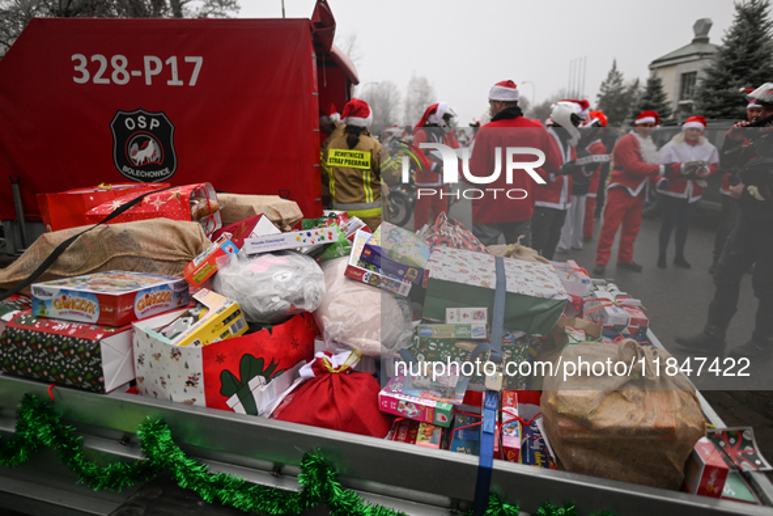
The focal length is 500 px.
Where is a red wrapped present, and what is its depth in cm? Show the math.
Pixel: (168, 207)
Endpoints: (86, 212), (219, 204)
Size in pixels = √((219 - 86)² + (212 - 204)²) = 133 px
Actual size ≈ 46.7 cm
Distance = focal length × actual size / size in pixels = 500 × 46.7 / 133 = 175.6 cm
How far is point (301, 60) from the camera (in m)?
2.46
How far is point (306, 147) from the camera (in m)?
2.56
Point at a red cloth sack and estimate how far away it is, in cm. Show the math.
Pixel: (336, 397)
Endpoints: (298, 388), (393, 418)
Size in pixels = √((393 - 298)² + (418 - 388)²) = 100 px
Actual size ≈ 23.9 cm
Distance = focal length × actual size / size in pixels = 500 × 23.9 / 100 = 119.5 cm
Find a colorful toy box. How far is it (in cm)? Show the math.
Pixel: (109, 297)
Endpoints: (33, 301), (187, 294)
Size in pixels = √((187 - 33)² + (301 - 294)²) = 154 px
Actual size ≈ 39.0 cm
Distance = focal length × actual size / size in pixels = 500 × 39.0 / 154 = 126.6 cm
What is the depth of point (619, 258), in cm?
129.3
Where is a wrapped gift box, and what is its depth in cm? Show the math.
Pixel: (217, 362)
Endpoints: (136, 372), (313, 349)
Size in pixels = √((313 - 136)² + (372 - 349)²) = 178 px
Actual size ≈ 42.0 cm
Distance = focal length × actual size / size in pixels = 500 × 42.0 / 178 = 118.0 cm
